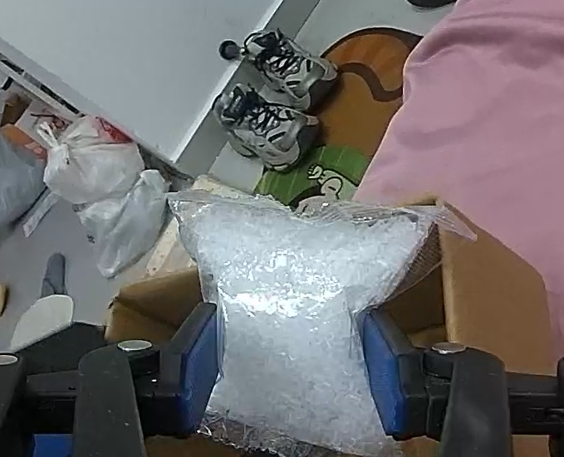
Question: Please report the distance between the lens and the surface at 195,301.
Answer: 23.4 cm

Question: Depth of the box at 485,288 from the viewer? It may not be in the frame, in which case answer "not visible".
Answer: 15.7 cm

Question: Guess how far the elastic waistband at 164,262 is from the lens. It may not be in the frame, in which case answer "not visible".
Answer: not visible

